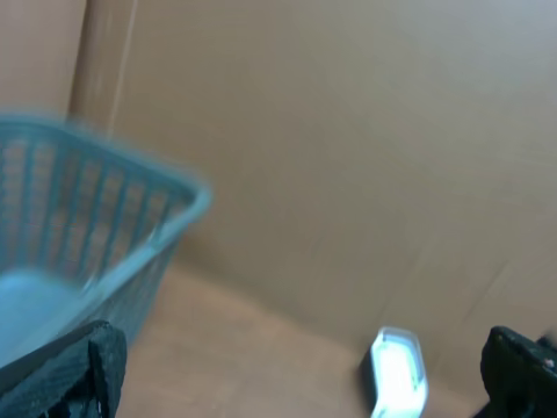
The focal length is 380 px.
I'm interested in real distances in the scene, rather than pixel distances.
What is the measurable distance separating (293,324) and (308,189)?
0.28m

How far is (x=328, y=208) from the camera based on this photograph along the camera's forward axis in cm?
70.9

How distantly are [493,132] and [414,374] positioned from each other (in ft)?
1.42

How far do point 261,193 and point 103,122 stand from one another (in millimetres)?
357

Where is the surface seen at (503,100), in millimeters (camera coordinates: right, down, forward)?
(355, -172, 572)

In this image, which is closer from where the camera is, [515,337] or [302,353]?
[515,337]

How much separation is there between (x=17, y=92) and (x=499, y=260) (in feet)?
2.92

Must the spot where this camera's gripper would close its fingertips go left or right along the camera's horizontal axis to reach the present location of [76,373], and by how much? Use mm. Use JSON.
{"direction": "left", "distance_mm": 47}

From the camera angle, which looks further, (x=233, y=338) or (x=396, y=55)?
(x=233, y=338)

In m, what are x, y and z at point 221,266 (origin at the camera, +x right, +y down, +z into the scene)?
(-0.121, 0.123, 0.817)

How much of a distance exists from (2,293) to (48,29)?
440 millimetres

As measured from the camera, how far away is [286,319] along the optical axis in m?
0.77

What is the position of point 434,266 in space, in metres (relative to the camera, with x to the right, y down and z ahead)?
(0.292, 0.107, 0.687)

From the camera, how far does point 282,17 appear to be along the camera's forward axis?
0.63 m

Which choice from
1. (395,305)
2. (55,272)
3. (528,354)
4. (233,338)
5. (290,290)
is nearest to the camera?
(528,354)

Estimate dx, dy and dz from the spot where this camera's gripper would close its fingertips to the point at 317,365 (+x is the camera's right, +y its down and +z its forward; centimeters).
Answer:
(6.8, 25.3, 59.4)

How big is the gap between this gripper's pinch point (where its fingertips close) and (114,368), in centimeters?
4.7

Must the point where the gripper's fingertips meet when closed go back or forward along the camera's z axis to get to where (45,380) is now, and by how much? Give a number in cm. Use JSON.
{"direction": "back", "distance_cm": 2.2}

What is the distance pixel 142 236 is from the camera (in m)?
0.56

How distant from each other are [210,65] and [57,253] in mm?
405

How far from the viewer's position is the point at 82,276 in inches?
24.10

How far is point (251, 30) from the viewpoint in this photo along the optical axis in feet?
2.13

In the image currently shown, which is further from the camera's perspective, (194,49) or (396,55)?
(194,49)

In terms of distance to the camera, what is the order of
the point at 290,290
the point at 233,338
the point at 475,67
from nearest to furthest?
the point at 475,67 → the point at 233,338 → the point at 290,290

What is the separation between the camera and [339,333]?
78.9 centimetres

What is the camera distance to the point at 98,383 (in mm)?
89

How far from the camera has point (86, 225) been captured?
579 mm
